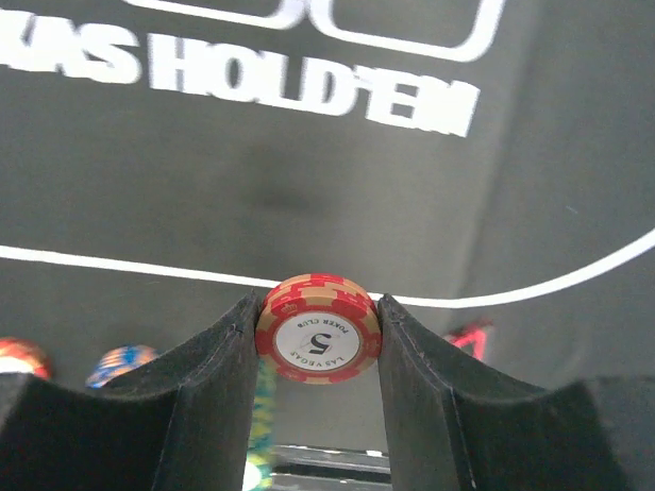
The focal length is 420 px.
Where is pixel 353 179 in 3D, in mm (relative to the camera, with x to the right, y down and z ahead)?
(13, -32, 203)

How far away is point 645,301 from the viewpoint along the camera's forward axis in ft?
0.785

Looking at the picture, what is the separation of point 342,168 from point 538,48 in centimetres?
9.8

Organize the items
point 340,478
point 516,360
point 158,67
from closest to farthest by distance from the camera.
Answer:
point 158,67, point 516,360, point 340,478

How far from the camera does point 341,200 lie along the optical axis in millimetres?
208

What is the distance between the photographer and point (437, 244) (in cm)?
22.1

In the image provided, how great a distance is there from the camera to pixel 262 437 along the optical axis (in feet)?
0.686

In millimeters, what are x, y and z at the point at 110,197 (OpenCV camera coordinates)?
(-108, -24, 205)

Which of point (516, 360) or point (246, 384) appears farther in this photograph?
point (516, 360)

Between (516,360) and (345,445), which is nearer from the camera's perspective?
(516,360)

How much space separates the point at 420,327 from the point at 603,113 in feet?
0.505

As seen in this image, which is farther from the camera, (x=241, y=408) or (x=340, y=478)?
(x=340, y=478)

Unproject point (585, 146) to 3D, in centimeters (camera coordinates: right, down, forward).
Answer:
(12.2, -4.7, 19.7)

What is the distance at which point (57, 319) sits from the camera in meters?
0.239

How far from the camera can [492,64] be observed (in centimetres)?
18.0

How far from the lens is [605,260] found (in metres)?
0.227

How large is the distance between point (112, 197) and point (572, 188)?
22.9cm

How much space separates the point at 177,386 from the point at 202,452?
0.015 meters

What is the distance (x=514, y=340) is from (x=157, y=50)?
24.4 cm

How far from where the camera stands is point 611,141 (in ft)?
0.645

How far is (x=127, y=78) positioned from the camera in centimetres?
18.0

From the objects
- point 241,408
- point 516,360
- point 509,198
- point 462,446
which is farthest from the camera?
point 516,360

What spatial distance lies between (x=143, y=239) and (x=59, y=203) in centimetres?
4.4
